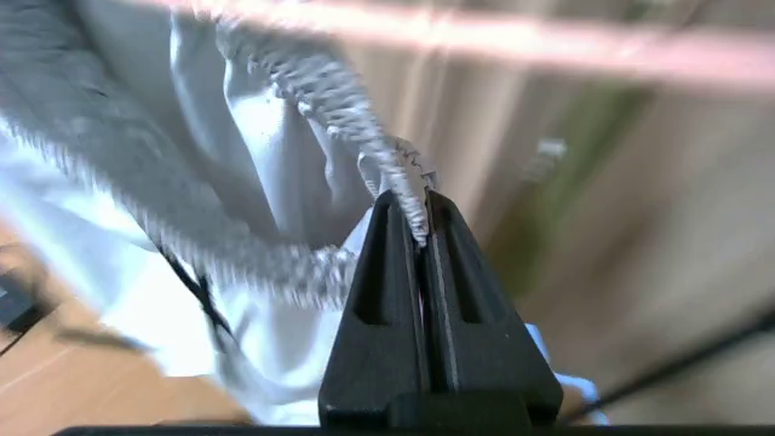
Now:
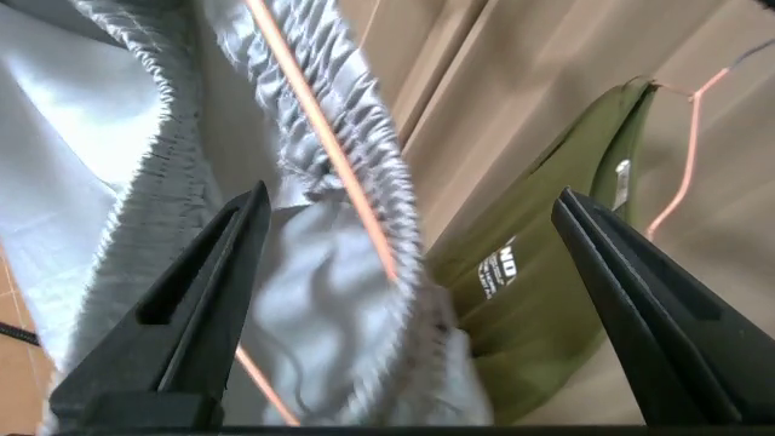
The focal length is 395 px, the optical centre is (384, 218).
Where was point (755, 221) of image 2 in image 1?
out of view
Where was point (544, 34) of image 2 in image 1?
out of view
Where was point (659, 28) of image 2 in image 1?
out of view
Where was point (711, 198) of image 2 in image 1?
out of view
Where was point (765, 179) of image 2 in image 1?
out of view
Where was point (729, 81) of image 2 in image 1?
out of view
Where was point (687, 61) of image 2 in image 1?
out of view
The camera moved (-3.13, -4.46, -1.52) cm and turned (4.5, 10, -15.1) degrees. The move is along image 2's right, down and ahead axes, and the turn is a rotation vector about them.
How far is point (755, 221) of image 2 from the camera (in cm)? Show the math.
Same point in image 1: out of view, so can't triangulate
Depth by eye: about 46.3 cm
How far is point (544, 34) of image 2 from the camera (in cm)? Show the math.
Same point in image 1: out of view, so can't triangulate
Depth by eye: about 57.3 cm
